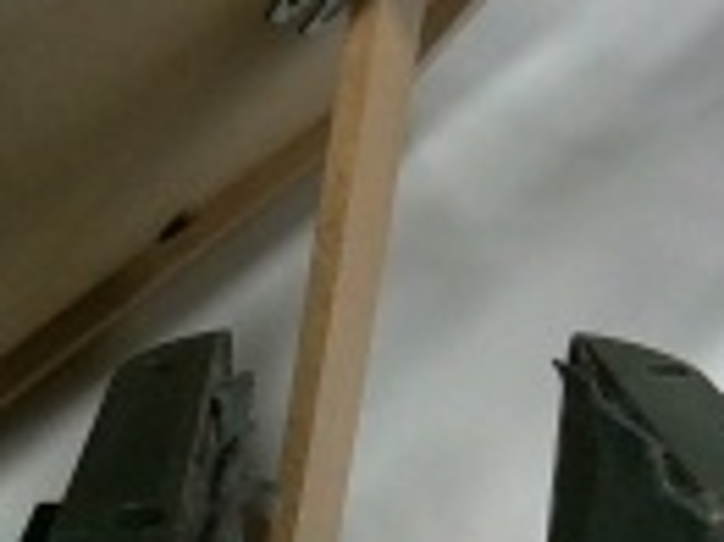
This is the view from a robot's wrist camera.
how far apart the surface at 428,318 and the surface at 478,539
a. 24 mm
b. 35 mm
b. 35 mm
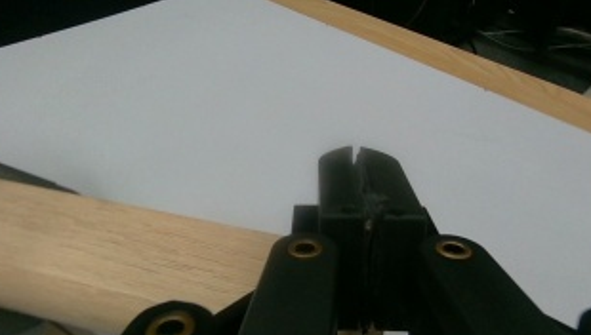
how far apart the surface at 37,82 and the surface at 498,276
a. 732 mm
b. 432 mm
b. 432 mm
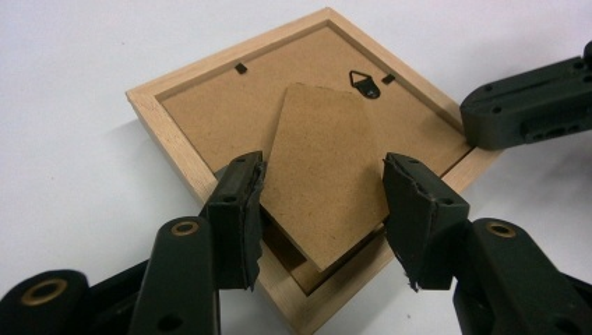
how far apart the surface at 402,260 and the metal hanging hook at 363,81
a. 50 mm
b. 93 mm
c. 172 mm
b. 93 mm
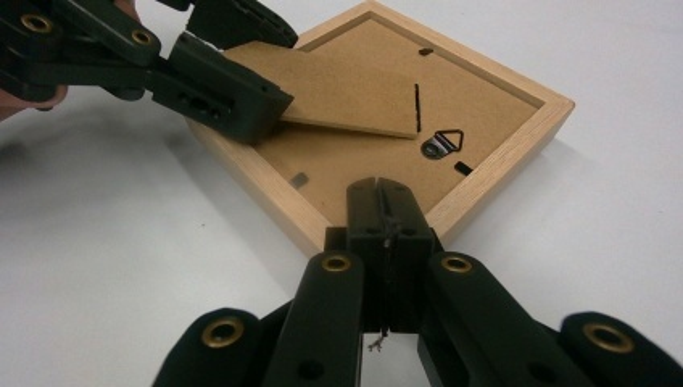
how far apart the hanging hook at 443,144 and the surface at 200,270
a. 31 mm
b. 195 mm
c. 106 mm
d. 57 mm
c. 106 mm
